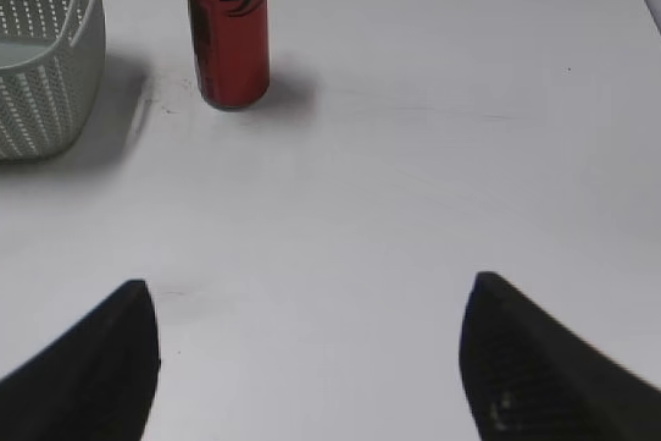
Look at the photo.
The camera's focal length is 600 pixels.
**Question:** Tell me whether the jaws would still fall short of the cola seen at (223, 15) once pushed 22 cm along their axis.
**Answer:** Yes

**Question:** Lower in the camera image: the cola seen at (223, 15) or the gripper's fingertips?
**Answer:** The gripper's fingertips

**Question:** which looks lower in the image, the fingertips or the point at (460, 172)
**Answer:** The fingertips

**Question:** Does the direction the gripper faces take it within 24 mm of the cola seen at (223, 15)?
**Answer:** No

